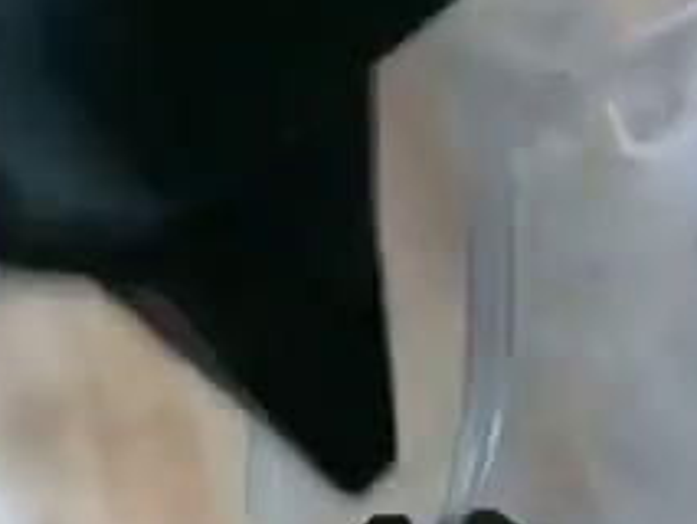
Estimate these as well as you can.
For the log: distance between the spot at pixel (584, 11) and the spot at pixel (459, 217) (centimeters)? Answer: 6.7 cm.
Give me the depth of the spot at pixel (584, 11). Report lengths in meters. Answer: 0.312 m.
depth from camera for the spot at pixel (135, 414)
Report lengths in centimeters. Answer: 35.9 cm.
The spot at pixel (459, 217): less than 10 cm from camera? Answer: No.
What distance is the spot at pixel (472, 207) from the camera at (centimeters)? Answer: 31.0 cm.
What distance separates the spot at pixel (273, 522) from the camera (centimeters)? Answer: 32.4 cm.
